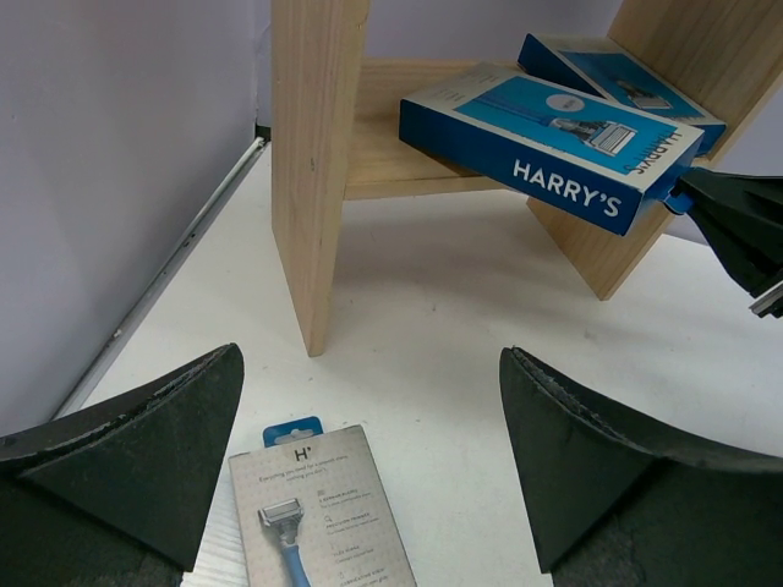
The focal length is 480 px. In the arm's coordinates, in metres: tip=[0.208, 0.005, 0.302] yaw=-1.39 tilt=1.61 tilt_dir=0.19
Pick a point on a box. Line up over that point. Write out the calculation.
Box: at (591, 155)
Going straight down, the gripper lands at: (319, 560)
Gap right in the picture ≈ 0.134 m
Gap up in the picture ≈ 0.180 m
Picture right, in the arm's axes = (cos(yaw), sin(yaw)) = (cos(-1.39), sin(-1.39)) = (0.180, -0.984)
Picture up, in the arm's axes = (-sin(yaw), cos(yaw)) = (0.984, 0.180)
Move = gap right · picture right + gap up · picture up = 0.134 · (0.180, -0.984) + 0.180 · (0.984, 0.180) = (0.201, -0.099) m
Target = tip + move = (0.208, 0.005) + (0.201, -0.099) = (0.409, -0.094) m
Length of the move = √(0.201² + (-0.099)²) = 0.224 m
Already lined up (within 0.02 m)? 0.224 ≥ 0.02, so no
